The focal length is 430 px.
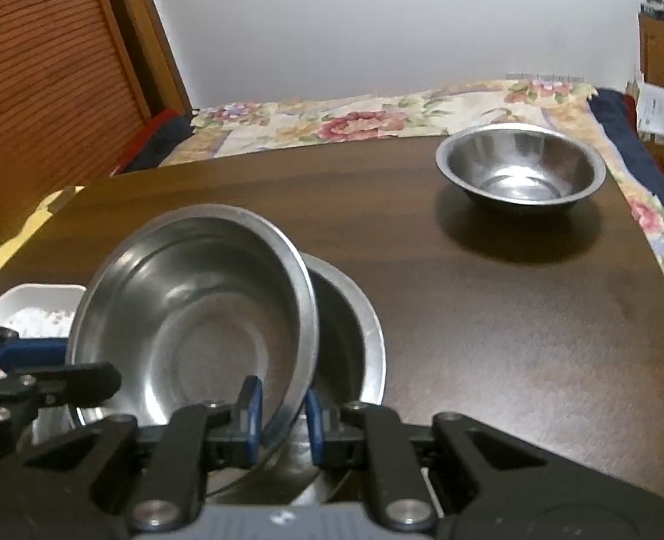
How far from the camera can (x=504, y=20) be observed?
1677 mm

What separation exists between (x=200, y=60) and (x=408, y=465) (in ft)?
8.264

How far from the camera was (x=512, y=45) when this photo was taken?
5.728 feet

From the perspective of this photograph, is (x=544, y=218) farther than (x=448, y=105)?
No

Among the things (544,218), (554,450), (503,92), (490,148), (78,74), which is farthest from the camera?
(503,92)

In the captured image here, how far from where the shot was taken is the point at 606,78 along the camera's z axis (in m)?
1.684

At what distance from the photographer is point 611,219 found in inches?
10.82

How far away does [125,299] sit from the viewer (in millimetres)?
177

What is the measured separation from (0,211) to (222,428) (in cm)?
106.9

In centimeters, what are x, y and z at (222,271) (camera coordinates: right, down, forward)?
(-4.7, 0.1, 18.1)

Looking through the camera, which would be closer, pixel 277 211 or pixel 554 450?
pixel 554 450

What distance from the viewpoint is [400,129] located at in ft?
3.761

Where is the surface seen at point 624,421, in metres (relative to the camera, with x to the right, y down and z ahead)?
(0.143, 0.070, 0.163)

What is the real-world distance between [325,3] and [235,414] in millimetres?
2176

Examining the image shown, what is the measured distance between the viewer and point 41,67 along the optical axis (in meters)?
0.880

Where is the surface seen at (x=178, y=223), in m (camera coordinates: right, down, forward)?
(-0.064, -0.020, 0.171)

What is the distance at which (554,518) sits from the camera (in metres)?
0.050

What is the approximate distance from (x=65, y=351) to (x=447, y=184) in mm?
308

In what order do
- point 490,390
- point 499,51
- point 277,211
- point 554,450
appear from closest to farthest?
point 554,450
point 490,390
point 277,211
point 499,51

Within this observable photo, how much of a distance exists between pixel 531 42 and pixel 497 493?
2.218m

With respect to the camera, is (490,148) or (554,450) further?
(490,148)

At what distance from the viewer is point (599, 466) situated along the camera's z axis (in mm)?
150

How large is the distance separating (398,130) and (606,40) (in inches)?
57.55
